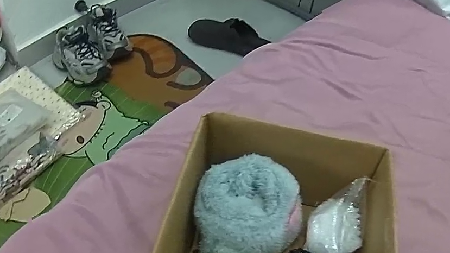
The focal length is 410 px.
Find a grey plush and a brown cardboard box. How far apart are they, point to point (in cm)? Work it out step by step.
Grey plush: at (247, 197), depth ≈ 31.2 cm
Brown cardboard box: at (322, 163), depth ≈ 33.8 cm
Gap in the image plane ≈ 6.7 cm
Depth gap = 33.8 - 31.2 = 2.6 cm
Distance = √(gap in the image plane² + depth gap²) = √(6.7² + 2.6²) = 7.2 cm
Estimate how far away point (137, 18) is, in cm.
131.2
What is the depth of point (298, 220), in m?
0.315
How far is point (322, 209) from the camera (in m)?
0.322
